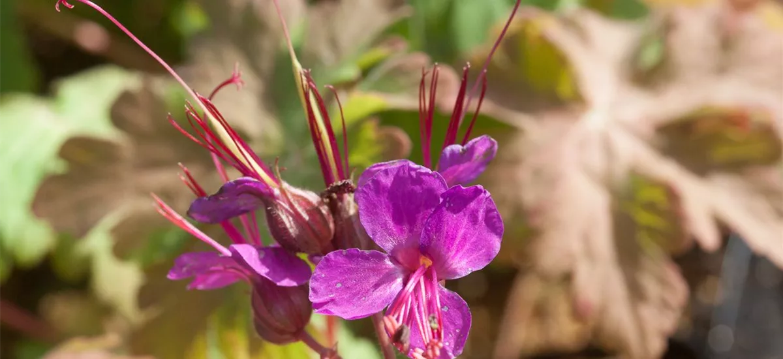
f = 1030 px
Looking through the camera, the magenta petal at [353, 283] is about 12.4 cm away.
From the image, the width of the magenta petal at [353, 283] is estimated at 0.8 cm.
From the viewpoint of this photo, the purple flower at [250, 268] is 13.3 cm away.
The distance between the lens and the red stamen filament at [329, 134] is 13.9 cm.
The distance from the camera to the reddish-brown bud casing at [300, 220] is 13.3 cm.
